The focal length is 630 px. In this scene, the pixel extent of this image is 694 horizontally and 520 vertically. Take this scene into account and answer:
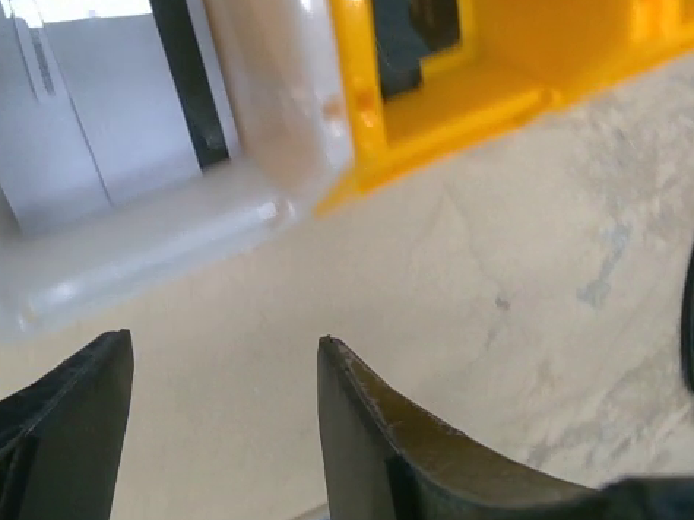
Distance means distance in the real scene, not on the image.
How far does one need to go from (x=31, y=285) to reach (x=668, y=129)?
36.0 cm

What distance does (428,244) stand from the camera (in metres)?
0.328

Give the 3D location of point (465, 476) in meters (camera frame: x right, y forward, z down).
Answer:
(0.013, 0.073, 0.024)

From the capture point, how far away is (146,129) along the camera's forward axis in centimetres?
21.5

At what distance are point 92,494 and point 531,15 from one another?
9.15 inches

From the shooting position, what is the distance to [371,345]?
335mm

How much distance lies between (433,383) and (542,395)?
0.101m

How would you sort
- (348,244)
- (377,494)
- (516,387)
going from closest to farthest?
(377,494)
(348,244)
(516,387)

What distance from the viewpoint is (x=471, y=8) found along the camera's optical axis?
0.272 meters

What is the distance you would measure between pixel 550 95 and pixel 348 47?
0.408 feet

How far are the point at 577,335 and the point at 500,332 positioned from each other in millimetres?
71

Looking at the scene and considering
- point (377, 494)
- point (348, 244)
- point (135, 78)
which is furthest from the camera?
point (348, 244)

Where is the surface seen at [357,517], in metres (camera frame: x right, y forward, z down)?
(0.001, 0.093, 0.037)

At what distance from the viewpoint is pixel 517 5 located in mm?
256

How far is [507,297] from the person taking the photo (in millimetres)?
376

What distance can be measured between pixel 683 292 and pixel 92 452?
0.459 m

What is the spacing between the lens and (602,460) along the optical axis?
513mm

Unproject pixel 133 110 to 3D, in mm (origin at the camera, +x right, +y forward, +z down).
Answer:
(-75, 210, -52)

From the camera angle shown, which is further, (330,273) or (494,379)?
(494,379)

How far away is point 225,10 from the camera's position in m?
0.196

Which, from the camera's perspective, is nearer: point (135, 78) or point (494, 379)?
point (135, 78)

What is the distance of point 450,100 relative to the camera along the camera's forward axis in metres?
0.257

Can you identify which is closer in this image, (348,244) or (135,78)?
(135,78)
